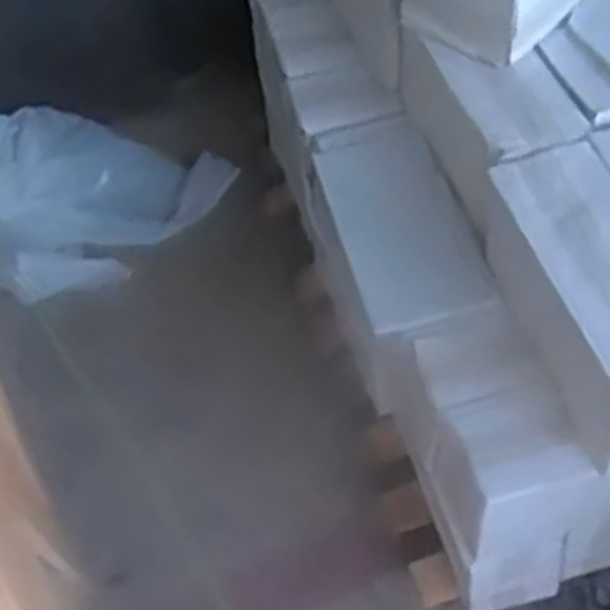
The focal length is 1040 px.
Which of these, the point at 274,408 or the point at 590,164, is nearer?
the point at 590,164

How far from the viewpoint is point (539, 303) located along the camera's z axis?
124.7cm

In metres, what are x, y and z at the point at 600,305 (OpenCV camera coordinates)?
(0.293, -0.001, 1.039)

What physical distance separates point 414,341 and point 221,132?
978 millimetres

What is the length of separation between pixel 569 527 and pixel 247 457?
55.6 cm

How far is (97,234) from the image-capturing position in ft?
6.373

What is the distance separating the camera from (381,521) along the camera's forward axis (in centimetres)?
147.1

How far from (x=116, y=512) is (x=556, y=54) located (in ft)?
2.981

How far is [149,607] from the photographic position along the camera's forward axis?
57.58 inches

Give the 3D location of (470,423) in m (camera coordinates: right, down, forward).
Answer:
(0.175, 0.125, 1.109)

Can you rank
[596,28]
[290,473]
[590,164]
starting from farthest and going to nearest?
1. [290,473]
2. [596,28]
3. [590,164]

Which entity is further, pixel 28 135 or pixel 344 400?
pixel 28 135

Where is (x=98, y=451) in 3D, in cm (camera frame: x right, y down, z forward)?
(-32.4, 22.8, 162.9)

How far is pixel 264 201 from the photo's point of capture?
6.060ft

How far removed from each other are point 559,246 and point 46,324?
96.1 centimetres

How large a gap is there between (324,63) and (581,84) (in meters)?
0.441

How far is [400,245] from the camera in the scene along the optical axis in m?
1.346

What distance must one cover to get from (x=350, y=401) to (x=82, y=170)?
2.227 feet

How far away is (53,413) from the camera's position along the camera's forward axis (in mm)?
1662

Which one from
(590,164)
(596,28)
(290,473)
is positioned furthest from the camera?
(290,473)

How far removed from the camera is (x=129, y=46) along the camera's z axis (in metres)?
1.953

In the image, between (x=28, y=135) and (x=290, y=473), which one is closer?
(x=290, y=473)

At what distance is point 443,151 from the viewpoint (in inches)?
56.26
